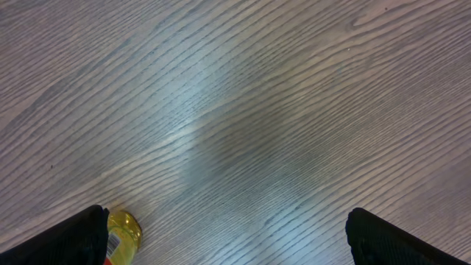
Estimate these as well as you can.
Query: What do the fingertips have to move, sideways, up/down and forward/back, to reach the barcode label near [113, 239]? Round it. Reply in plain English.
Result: 5 in to the left, 6 in down and 4 in forward in the hand's frame.
